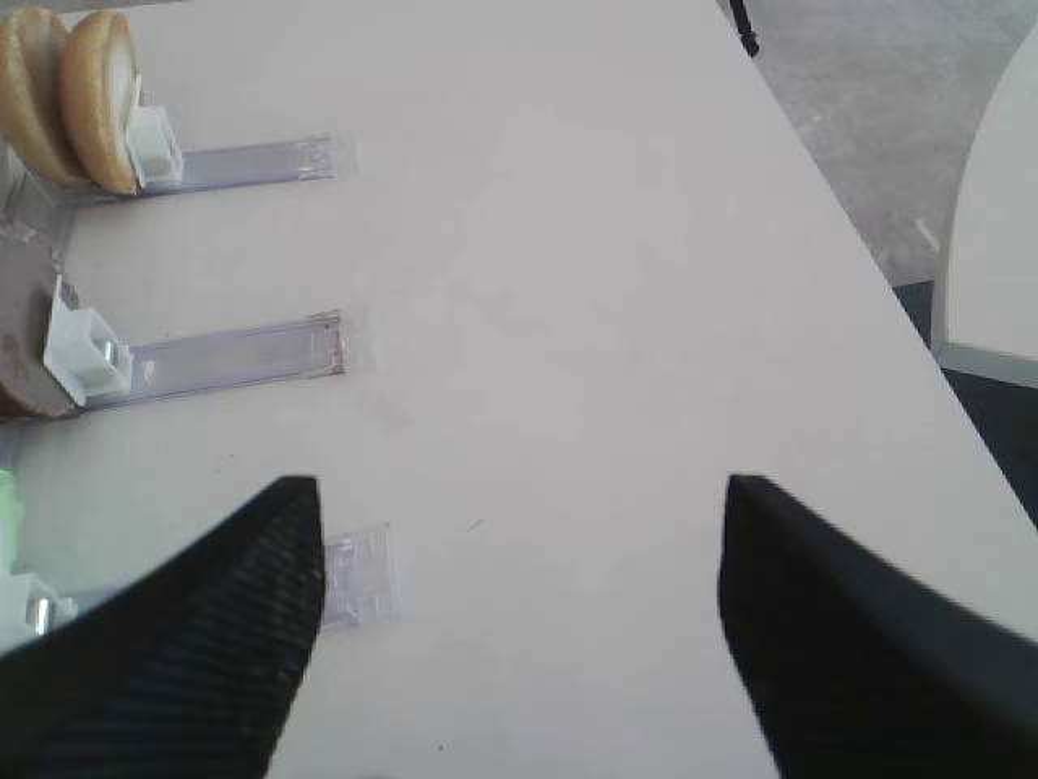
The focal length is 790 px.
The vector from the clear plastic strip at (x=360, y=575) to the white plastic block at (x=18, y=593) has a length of 12 centimetres.
